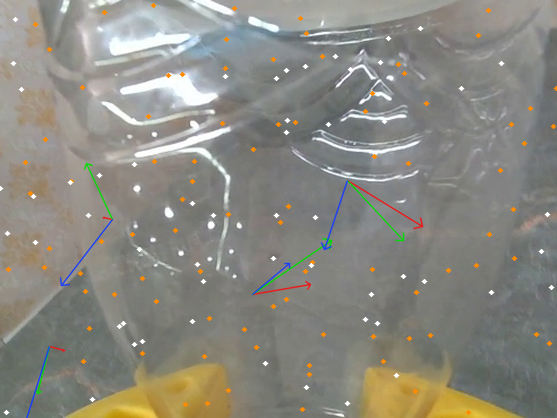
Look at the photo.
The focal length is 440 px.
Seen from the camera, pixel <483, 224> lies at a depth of 13.3 inches.
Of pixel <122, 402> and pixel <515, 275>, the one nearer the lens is pixel <122, 402>.
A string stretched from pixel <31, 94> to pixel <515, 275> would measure 22.5 inches.
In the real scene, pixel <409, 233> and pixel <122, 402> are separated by 11.8 inches, point to point.
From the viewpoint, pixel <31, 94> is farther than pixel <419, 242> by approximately 8.8 inches.
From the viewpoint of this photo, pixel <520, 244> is 12.4 inches away.
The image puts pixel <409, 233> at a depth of 13.5 inches.
